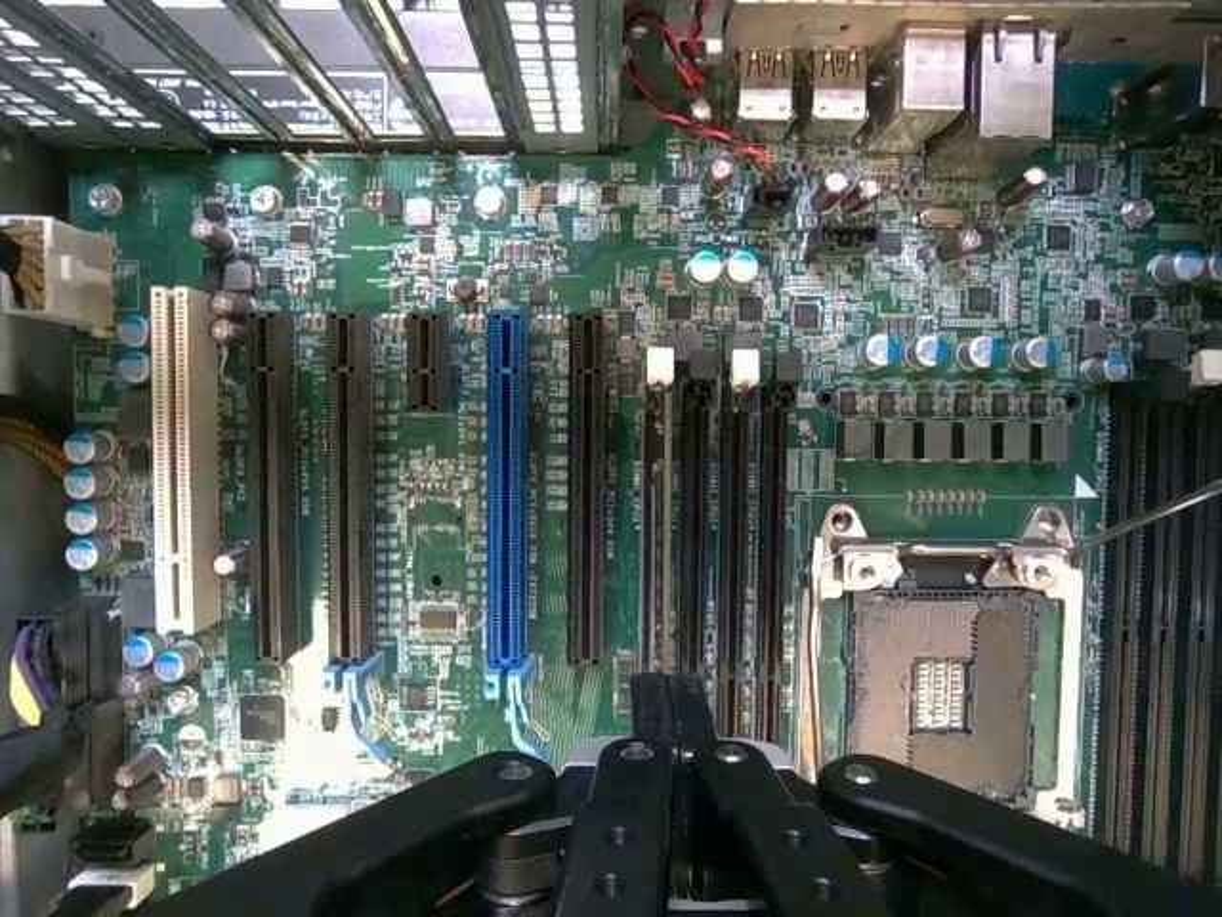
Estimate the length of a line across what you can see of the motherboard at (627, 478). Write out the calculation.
True span: about 26.5 cm
Endpoints: (114, 515), (1106, 445)
Apparent span = sqrt((1106 - 114)^2 + (515 - 445)^2) = 994 px
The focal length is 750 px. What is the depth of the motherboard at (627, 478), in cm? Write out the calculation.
Depth = focal length * true span / apparent span = 750 * 26.5 / 994 = 20.0 cm
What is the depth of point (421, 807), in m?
0.09
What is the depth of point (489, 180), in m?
0.20
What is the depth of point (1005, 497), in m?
0.20
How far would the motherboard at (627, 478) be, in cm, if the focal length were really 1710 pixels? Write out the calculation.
Depth = focal length * true span / apparent span = 1710 * 26.5 / 994 = 45.6 cm
